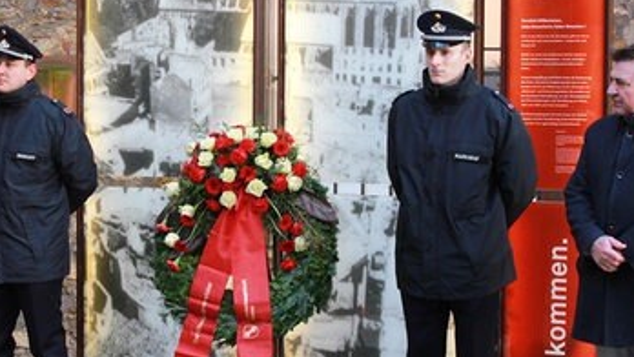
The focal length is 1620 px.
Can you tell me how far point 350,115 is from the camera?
7726mm

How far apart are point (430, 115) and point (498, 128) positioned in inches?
11.4

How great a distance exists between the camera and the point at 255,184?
282 inches

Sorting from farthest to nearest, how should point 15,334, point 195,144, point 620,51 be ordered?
point 15,334, point 195,144, point 620,51

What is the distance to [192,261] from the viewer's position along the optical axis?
744 cm

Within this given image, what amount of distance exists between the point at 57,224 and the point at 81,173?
0.87 feet

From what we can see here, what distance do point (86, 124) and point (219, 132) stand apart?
0.96m

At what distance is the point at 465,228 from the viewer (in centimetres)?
680

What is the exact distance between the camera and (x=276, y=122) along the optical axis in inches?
313

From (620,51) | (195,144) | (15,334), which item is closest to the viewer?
(620,51)

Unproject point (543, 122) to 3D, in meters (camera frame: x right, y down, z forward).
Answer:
(1.03, -0.25, 7.50)

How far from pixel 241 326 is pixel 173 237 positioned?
519 mm

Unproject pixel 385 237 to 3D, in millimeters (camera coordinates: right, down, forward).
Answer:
(322, 280, 7730)

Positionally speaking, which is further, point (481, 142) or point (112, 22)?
point (112, 22)

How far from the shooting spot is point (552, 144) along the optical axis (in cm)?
751

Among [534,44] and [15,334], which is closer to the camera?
[534,44]

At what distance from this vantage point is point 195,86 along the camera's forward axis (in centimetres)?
797

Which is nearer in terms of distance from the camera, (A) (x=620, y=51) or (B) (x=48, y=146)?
(A) (x=620, y=51)

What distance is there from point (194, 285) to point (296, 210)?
577 millimetres

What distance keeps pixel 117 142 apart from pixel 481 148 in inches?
84.5

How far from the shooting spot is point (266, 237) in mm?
7340

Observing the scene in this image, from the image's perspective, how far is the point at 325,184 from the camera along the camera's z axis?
305 inches

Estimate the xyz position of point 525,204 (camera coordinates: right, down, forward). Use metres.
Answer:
(0.87, 0.11, 6.92)
